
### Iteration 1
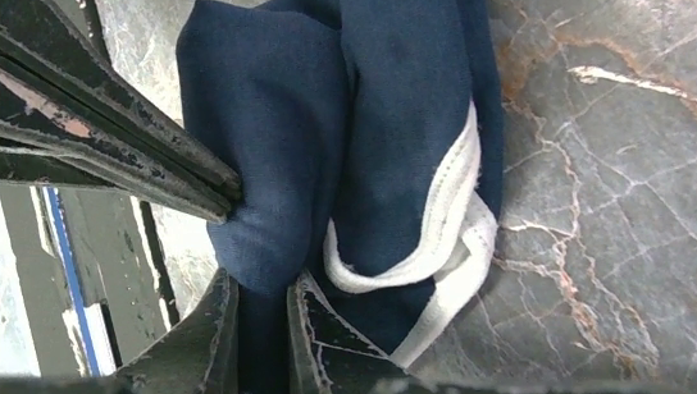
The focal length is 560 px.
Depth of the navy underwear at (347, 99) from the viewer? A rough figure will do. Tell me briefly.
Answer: The depth of the navy underwear at (347, 99) is 130 mm.
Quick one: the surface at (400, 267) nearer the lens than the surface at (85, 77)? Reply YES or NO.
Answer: NO
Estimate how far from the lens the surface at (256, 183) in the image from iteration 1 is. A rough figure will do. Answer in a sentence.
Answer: As far as I can tell, the surface at (256, 183) in the image from iteration 1 is 125 mm from the camera.
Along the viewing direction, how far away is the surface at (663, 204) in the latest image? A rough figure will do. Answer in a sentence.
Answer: The camera's distance to the surface at (663, 204) in the latest image comes out to 110 mm.

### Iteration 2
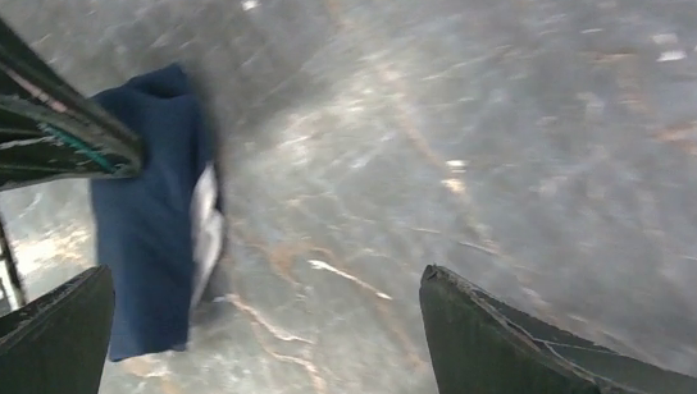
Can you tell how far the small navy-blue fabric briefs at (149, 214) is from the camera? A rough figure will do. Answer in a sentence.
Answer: The small navy-blue fabric briefs at (149, 214) appear at a camera distance of 207 mm.
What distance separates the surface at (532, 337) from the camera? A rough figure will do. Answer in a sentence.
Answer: Measured from the camera, the surface at (532, 337) is 99 mm away.
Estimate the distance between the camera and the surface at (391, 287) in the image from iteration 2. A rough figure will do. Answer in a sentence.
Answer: The camera's distance to the surface at (391, 287) in the image from iteration 2 comes out to 215 mm.

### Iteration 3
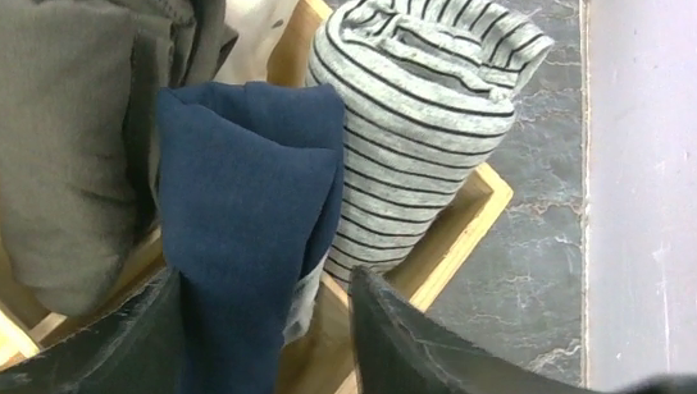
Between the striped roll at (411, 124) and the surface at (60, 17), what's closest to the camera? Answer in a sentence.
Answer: Between the striped roll at (411, 124) and the surface at (60, 17), the one that comes first in depth is the surface at (60, 17).
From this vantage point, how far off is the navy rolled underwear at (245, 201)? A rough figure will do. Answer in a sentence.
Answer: In this image, the depth of the navy rolled underwear at (245, 201) is roughly 122 mm.
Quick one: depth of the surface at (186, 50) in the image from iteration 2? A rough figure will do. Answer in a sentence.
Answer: The surface at (186, 50) in the image from iteration 2 sits 234 mm from the camera.
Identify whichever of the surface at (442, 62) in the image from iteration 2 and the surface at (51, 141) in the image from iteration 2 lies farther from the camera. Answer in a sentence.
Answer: Between the surface at (51, 141) in the image from iteration 2 and the surface at (442, 62) in the image from iteration 2, the one that lies farther from the camera is the surface at (442, 62) in the image from iteration 2.
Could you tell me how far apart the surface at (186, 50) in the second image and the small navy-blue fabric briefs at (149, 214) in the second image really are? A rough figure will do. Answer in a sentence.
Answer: Taking depth into account, the surface at (186, 50) in the second image and the small navy-blue fabric briefs at (149, 214) in the second image are 76 mm apart.
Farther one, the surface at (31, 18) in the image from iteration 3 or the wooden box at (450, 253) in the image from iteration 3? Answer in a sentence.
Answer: Of the surface at (31, 18) in the image from iteration 3 and the wooden box at (450, 253) in the image from iteration 3, the camera is farther from the wooden box at (450, 253) in the image from iteration 3.
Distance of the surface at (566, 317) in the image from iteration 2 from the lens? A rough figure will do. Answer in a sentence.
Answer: The estimated depth of the surface at (566, 317) in the image from iteration 2 from the camera is 202 mm.
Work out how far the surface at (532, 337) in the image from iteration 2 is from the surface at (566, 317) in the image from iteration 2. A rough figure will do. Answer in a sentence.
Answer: distance from the surface at (532, 337) in the image from iteration 2 to the surface at (566, 317) in the image from iteration 2 is roughly 113 mm
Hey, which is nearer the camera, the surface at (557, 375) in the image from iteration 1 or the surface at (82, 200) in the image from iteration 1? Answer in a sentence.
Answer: Of the surface at (557, 375) in the image from iteration 1 and the surface at (82, 200) in the image from iteration 1, the shallower in depth is the surface at (557, 375) in the image from iteration 1.
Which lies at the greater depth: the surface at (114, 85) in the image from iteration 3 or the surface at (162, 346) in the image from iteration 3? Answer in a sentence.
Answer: Out of the surface at (114, 85) in the image from iteration 3 and the surface at (162, 346) in the image from iteration 3, the one further from the camera is the surface at (114, 85) in the image from iteration 3.
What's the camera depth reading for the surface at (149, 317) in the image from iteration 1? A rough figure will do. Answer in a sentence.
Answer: Looking through the camera, the surface at (149, 317) in the image from iteration 1 is about 207 mm away.
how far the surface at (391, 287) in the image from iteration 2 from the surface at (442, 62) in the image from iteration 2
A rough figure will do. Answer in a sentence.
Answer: The straight-line distance between the surface at (391, 287) in the image from iteration 2 and the surface at (442, 62) in the image from iteration 2 is 86 mm.
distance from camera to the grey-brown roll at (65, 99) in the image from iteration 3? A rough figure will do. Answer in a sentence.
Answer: From where the picture was taken, the grey-brown roll at (65, 99) in the image from iteration 3 is about 126 mm away.
